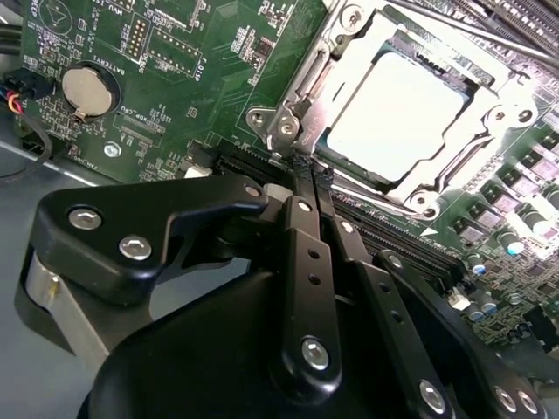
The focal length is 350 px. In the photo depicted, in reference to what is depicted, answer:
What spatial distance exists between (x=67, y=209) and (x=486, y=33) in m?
0.143

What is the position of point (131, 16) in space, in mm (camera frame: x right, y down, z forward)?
(-55, -72, 128)

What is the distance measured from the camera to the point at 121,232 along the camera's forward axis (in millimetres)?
74

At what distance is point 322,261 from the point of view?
0.092m

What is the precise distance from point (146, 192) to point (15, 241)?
0.078 m

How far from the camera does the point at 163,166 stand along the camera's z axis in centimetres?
16.3

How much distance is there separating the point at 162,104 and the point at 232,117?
3.0 cm

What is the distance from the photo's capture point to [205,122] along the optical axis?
0.492 ft

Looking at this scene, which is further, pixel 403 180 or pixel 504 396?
pixel 403 180

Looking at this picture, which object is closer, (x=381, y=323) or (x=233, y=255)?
(x=381, y=323)

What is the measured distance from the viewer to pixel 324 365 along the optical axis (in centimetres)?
6.2

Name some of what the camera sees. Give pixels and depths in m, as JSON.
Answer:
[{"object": "cpu cover", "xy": [336, 65], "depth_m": 0.127}, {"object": "thin metal lever rod", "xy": [376, 202], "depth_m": 0.163}]

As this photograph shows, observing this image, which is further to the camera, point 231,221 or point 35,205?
point 35,205

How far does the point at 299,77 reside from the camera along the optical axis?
0.432ft

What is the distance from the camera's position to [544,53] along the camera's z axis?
12.5 centimetres

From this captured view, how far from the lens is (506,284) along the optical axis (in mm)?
192

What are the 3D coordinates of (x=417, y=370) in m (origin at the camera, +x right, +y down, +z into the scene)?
(0.027, 0.032, 0.068)
